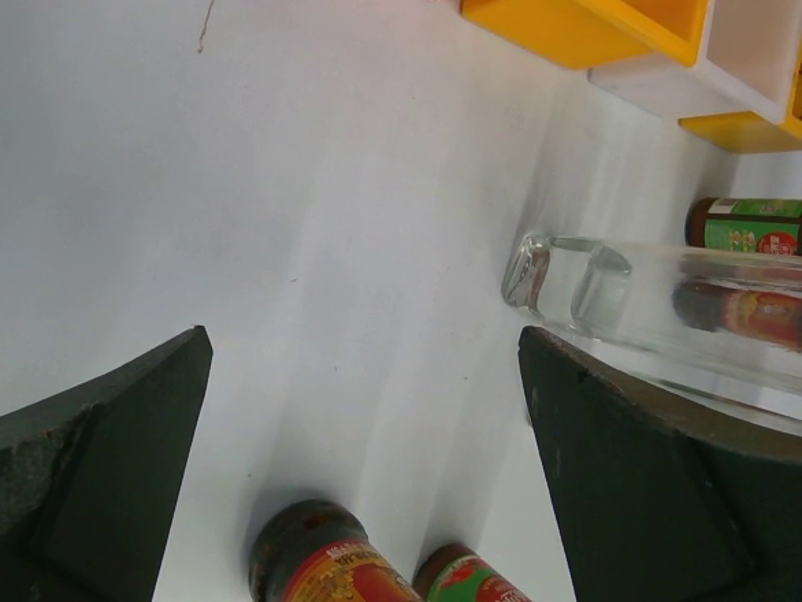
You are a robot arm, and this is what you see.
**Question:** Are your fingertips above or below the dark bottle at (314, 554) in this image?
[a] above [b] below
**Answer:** [a] above

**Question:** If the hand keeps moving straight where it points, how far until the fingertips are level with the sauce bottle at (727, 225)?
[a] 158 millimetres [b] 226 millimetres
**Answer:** [b] 226 millimetres

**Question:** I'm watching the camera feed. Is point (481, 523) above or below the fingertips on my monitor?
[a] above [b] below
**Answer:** [b] below

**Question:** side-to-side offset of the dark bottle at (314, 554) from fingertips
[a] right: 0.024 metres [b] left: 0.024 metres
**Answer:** [b] left: 0.024 metres

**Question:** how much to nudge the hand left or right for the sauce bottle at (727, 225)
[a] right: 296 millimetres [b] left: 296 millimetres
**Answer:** [a] right: 296 millimetres

